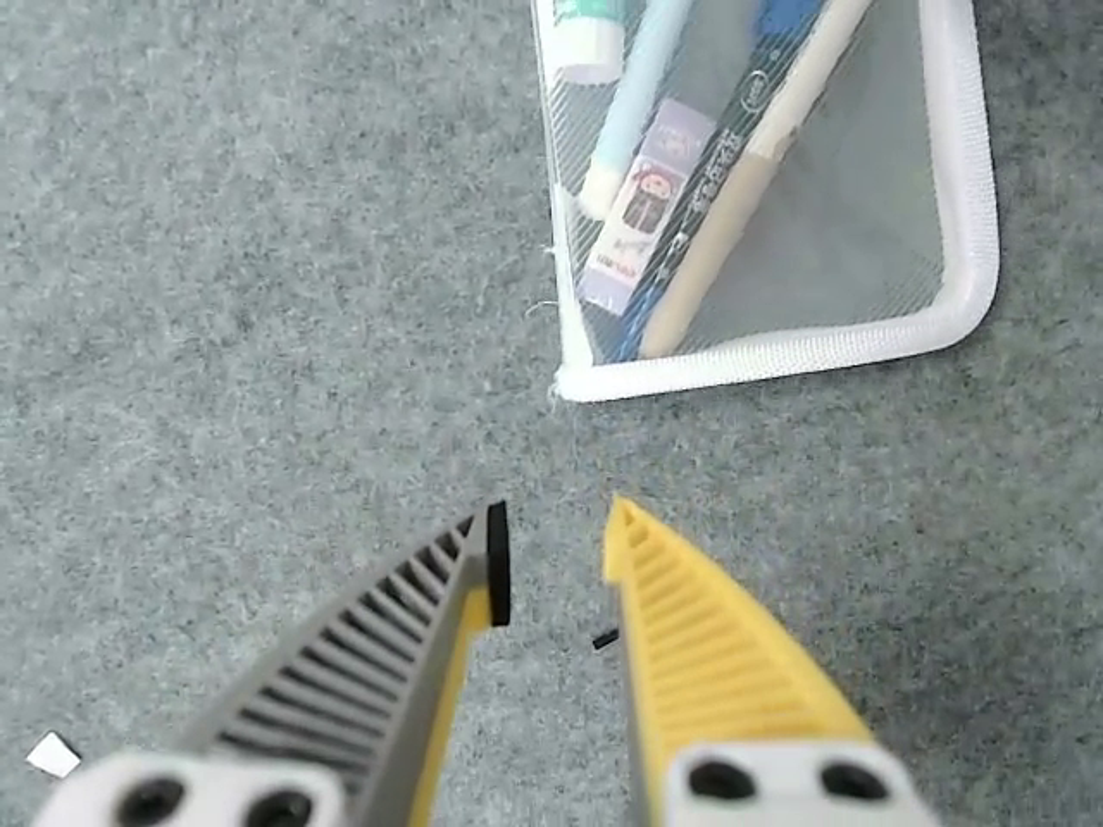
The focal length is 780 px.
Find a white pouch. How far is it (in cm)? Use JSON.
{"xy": [771, 173], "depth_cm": 23.3}
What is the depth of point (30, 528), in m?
0.26
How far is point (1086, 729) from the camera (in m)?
0.24
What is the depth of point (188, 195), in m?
0.25
